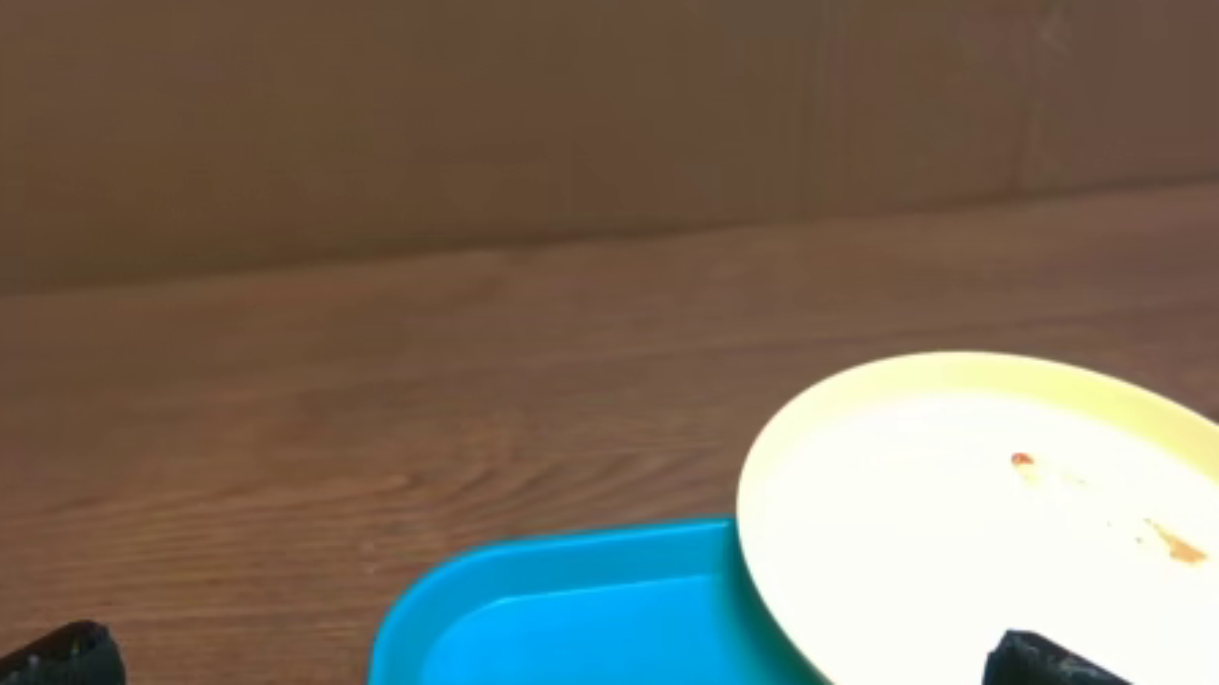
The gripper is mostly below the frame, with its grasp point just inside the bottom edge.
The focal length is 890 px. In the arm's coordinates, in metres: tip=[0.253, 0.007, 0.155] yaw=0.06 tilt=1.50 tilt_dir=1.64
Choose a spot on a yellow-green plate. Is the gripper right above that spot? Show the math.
Yellow-green plate: pixel (1056, 547)
Spot straight below the gripper: below the picture
Gap right in the picture: about 0.166 m
Gap up in the picture: about 0.170 m
Picture right, in the arm's axes = (cos(yaw), sin(yaw)) = (cos(0.06), sin(0.06)) = (0.998, 0.060)
Picture up, in the arm's axes = (-sin(yaw), cos(yaw)) = (-0.060, 0.998)
Move = gap right * picture right + gap up * picture up = 0.166 * (0.998, 0.060) + 0.170 * (-0.060, 0.998) = (0.155, 0.180) m
Goal = tip + move = (0.253, 0.007) + (0.155, 0.180) = (0.408, 0.187) m
Length of the move = sqrt(0.155^2 + 0.180^2) = 0.238 m
Lined up (within 0.02 m)? 0.238 >= 0.02, so no
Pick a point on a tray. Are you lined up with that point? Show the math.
Tray: pixel (549, 656)
Spot straight below the gripper: below the picture
Gap right in the picture: about -0.014 m
Gap up in the picture: about 0.146 m
Picture right, in the arm's axes = (cos(yaw), sin(yaw)) = (cos(0.06), sin(0.06)) = (0.998, 0.060)
Picture up, in the arm's axes = (-sin(yaw), cos(yaw)) = (-0.060, 0.998)
Move = gap right * picture right + gap up * picture up = -0.014 * (0.998, 0.060) + 0.146 * (-0.060, 0.998) = (-0.023, 0.145) m
Goal = tip + move = (0.253, 0.007) + (-0.023, 0.145) = (0.230, 0.152) m
Length of the move = sqrt((-0.023)^2 + 0.145^2) = 0.147 m
Lined up (within 0.02 m)? 0.147 >= 0.02, so no
